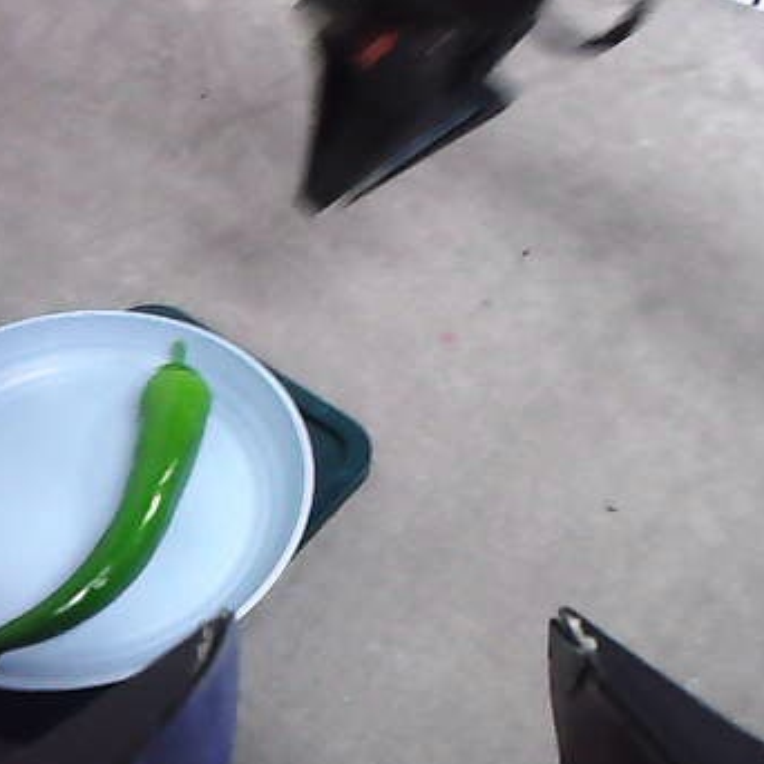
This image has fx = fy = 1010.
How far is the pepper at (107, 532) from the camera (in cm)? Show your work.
Real size ≈ 14.3 cm
Edge pixels: (35, 642), (205, 385)
Apparent size = √((205 - 35)² + (642 - 385)²) = 308 px
Distance = focal length × real size / apparent size = 1010 × 14.3 / 308 = 46.9 cm
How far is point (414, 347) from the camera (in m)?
0.55
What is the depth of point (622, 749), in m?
0.10
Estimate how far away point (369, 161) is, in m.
0.40
